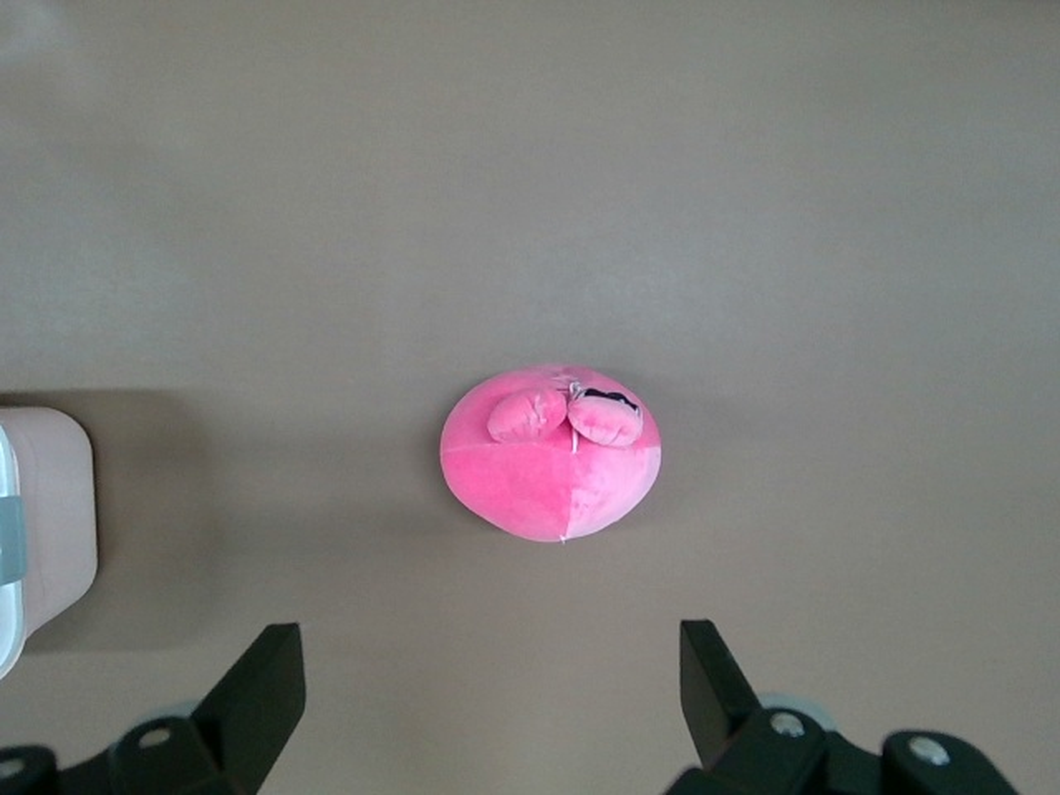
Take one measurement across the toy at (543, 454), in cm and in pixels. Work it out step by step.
Real span ≈ 18.4 cm
Edges: (439, 454), (660, 454)
Apparent span = 660 − 439 = 221 px
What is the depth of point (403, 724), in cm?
64.8
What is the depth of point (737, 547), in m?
0.64
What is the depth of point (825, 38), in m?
0.60
